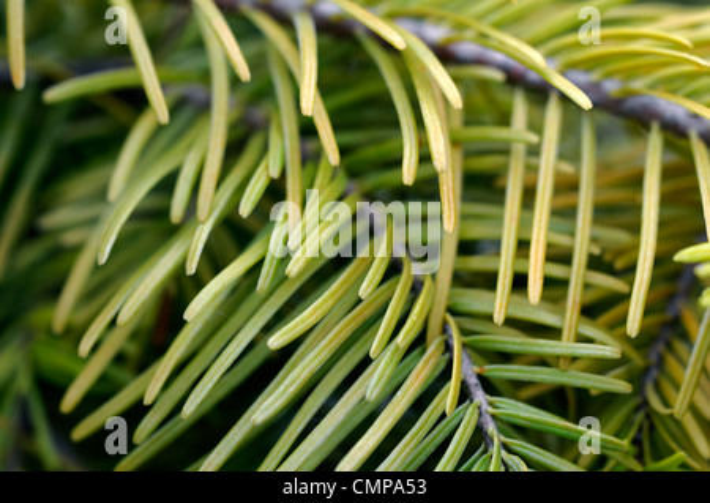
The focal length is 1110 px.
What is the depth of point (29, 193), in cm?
17.6
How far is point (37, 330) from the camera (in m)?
0.169
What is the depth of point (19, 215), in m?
0.173
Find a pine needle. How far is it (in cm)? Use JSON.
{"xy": [582, 229], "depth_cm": 14.4}
